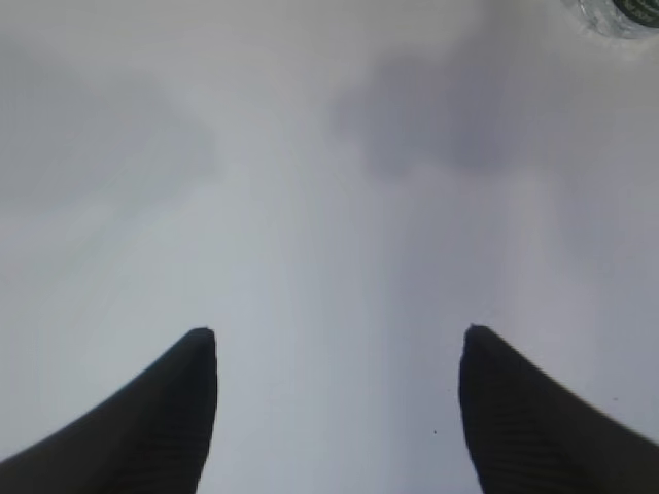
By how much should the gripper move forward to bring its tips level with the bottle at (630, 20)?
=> 6.8 in.
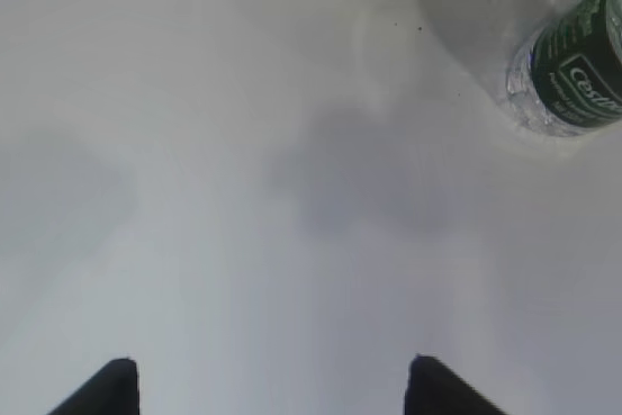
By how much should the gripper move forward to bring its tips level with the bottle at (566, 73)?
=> 6.3 in.
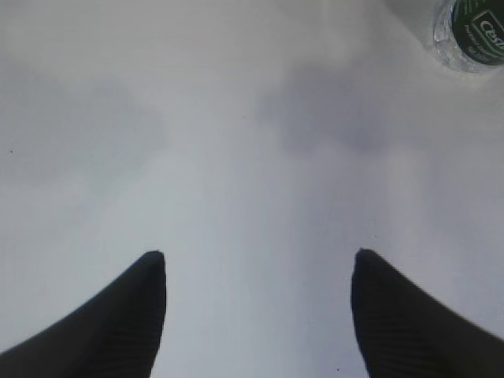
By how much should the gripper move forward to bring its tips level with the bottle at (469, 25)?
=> 6.5 in.
